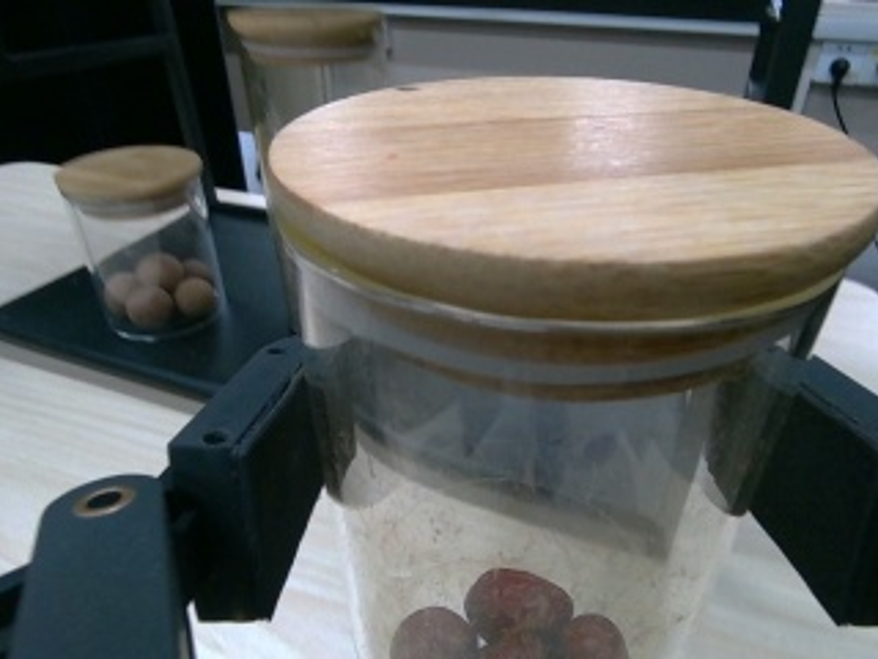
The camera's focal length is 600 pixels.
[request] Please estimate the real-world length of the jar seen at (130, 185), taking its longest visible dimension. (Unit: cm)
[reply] 10.2 cm
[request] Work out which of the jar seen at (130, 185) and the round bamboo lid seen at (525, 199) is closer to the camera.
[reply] the round bamboo lid
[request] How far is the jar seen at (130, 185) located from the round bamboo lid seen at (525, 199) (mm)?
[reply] 290 mm
